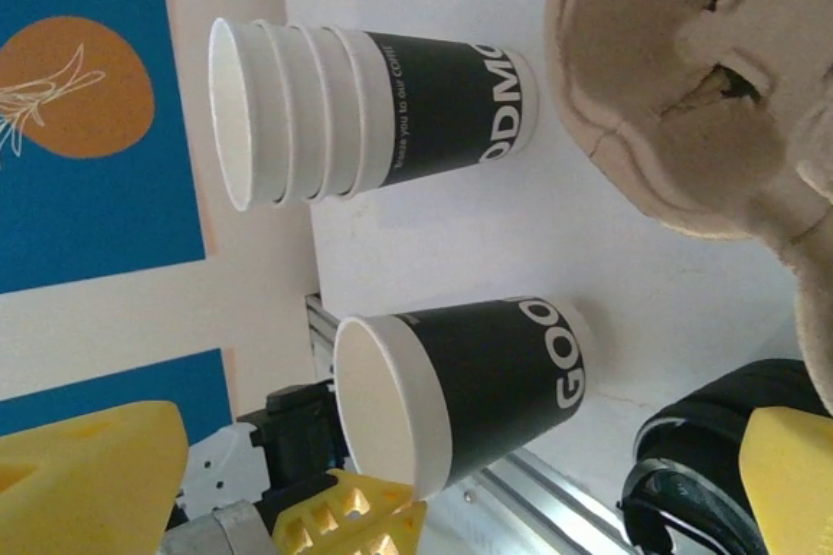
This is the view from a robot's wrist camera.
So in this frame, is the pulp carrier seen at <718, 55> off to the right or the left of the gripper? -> Right
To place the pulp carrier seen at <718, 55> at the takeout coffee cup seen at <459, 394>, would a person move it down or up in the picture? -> Down
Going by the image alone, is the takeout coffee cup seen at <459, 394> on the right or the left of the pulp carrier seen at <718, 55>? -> Left
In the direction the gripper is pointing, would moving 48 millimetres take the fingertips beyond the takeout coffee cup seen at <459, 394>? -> No
